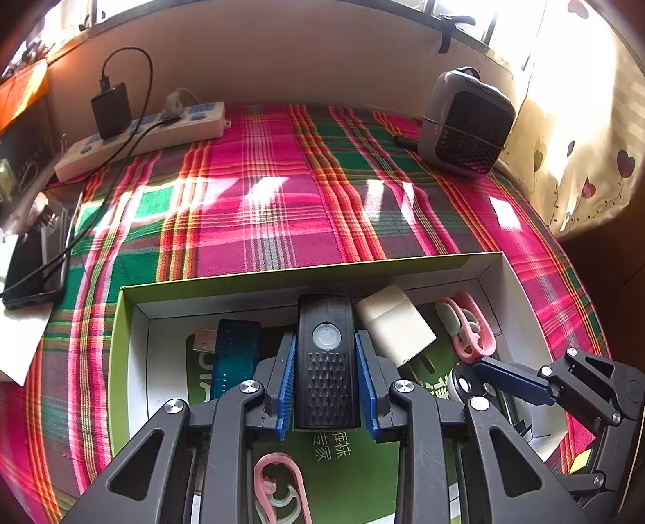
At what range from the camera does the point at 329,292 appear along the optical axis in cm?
13.4

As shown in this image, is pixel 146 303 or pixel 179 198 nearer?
pixel 146 303

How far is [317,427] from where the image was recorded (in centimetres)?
8.6

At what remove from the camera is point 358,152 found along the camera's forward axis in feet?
0.890

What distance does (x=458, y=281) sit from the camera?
17.0cm

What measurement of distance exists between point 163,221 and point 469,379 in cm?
23.6

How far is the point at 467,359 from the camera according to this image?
0.411 ft

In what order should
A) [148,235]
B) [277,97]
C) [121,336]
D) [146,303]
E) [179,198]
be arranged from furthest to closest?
[277,97] → [179,198] → [148,235] → [146,303] → [121,336]

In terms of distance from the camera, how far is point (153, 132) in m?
0.216

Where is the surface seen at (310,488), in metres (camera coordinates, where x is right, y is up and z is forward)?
(-0.006, -0.108, 0.084)

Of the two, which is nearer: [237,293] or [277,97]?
[237,293]

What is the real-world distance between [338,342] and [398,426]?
0.170ft

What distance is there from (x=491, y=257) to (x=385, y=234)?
0.085 meters

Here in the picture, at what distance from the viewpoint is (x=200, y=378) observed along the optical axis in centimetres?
10.9

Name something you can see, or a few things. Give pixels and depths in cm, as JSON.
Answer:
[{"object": "plaid cloth", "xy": [263, 208], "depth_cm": 18.8}, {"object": "open green-rimmed box", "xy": [119, 323], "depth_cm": 8.8}]

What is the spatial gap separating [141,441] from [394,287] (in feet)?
0.444

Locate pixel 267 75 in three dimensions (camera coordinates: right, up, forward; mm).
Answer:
(-84, 290, 307)

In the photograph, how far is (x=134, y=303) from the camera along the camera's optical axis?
10.5 centimetres
